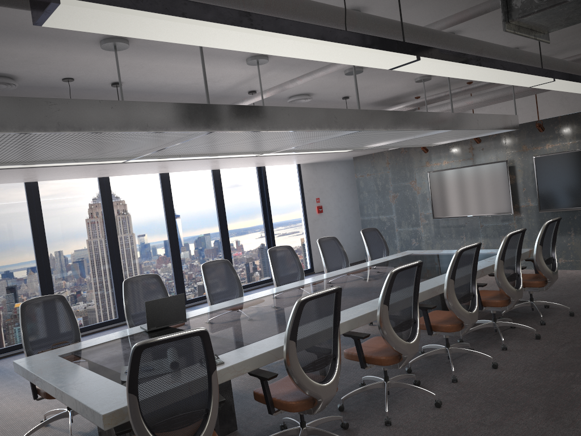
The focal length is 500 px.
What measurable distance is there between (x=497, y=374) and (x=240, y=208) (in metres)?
6.92

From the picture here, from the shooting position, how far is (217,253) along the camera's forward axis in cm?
1007

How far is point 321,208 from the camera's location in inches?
469

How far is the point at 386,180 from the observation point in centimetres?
1090

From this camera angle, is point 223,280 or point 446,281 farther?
point 223,280

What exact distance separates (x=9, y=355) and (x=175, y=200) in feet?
12.2

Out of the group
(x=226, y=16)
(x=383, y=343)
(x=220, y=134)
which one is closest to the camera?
(x=226, y=16)

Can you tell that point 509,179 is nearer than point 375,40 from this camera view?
No

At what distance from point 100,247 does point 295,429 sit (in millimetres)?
6074

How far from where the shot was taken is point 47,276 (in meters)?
7.93

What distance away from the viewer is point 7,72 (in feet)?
16.2

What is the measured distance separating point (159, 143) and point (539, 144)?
698 cm

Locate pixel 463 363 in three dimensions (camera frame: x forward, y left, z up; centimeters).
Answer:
(479, -165, -138)

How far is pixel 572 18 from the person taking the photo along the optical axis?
3.25 metres

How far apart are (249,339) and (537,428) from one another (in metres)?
2.08

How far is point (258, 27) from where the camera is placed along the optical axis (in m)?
2.11

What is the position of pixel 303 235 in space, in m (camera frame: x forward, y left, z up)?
(11.56, -0.29, -0.41)

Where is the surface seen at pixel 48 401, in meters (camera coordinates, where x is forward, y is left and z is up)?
(5.24, 2.52, -1.91)

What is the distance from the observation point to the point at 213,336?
13.2ft

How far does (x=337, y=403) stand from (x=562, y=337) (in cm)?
257

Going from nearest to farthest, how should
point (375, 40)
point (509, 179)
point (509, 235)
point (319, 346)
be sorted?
point (375, 40), point (319, 346), point (509, 235), point (509, 179)

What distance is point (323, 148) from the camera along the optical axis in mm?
6039

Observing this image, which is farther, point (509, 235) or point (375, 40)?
point (509, 235)
